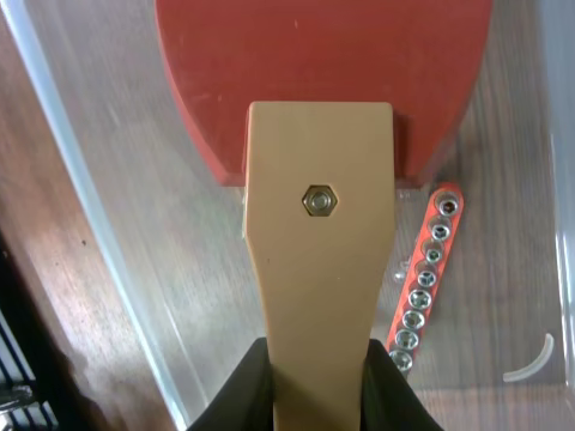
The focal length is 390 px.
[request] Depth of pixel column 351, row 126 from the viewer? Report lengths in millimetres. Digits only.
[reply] 83
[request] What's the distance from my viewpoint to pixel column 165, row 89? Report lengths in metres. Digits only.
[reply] 0.232
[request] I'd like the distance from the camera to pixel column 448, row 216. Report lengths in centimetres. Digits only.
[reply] 20.0
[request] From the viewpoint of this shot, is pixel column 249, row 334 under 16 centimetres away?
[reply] No
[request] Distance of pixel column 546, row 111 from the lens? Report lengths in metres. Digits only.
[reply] 0.176
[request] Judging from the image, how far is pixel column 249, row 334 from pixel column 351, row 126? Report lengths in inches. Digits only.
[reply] 8.5
